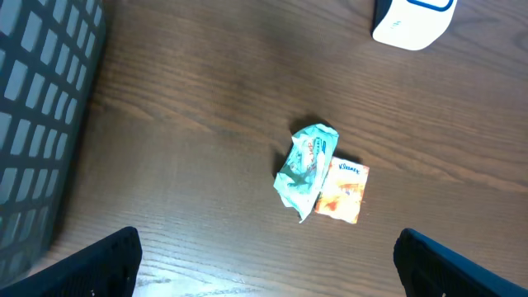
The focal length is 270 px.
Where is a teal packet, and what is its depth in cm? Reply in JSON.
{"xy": [301, 176], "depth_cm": 31.9}
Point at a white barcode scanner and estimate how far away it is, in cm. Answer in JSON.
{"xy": [411, 21], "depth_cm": 35.7}
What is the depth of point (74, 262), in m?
0.068
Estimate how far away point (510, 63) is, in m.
0.447
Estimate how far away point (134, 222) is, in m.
0.317
